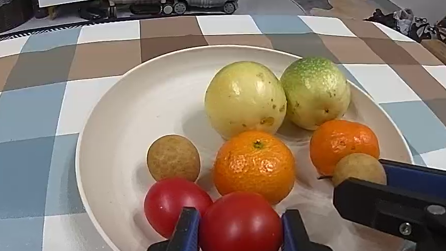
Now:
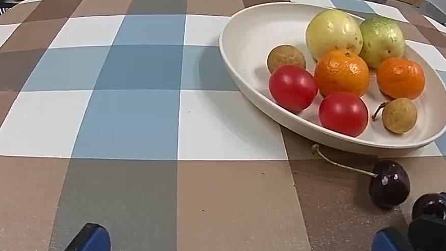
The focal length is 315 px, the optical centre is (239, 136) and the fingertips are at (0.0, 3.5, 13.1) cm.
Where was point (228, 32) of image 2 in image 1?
[95, 119]
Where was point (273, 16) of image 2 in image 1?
[167, 73]
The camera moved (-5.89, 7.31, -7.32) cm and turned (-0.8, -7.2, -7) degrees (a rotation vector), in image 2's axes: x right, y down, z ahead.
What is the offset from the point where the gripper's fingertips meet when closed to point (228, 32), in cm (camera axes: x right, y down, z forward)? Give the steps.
In image 1: (95, 119)
Lens distortion: too large to triangulate
Depth: about 28.0 cm
Right of the camera: about -1.0 cm
Down from the camera: about -9.6 cm
Offset = (right, down, depth) - fingertips = (-1.0, -9.6, 28.0) - (0.0, 3.5, 13.1) = (-1.0, -13.1, 14.9) cm
Between the fingers? no
